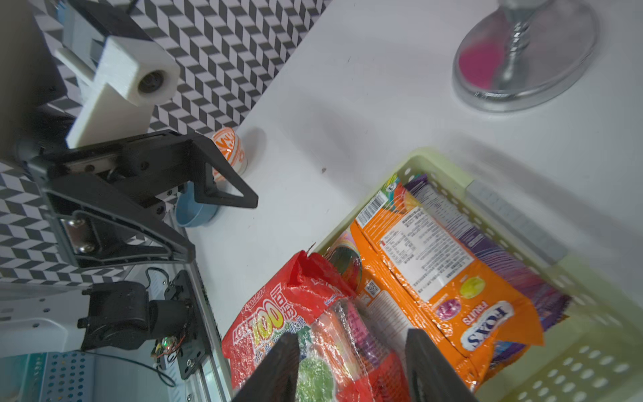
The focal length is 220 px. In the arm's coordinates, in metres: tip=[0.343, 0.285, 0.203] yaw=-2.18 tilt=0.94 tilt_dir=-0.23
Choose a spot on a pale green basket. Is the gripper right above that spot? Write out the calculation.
Pale green basket: pixel (586, 366)
Where the gripper would land: (398, 322)
Error right in the image ≈ 0.123 m
Error up in the image ≈ -0.025 m
Image right, in the arm's axes = (cos(yaw), sin(yaw)) = (cos(-2.18), sin(-2.18)) = (-0.572, -0.820)
Image up, in the arm's axes = (-sin(yaw), cos(yaw)) = (0.820, -0.572)
Move = error right * image right + error up * image up = 0.123 * (-0.572, -0.820) + (-0.025) * (0.820, -0.572) = (-0.091, -0.087) m
Goal = tip + move = (0.343, 0.285) + (-0.091, -0.087) = (0.252, 0.198) m
Distance to move = sqrt((-0.091)^2 + (-0.087)^2) = 0.126 m
Lined up (within 0.02 m)? 0.126 >= 0.02, so no
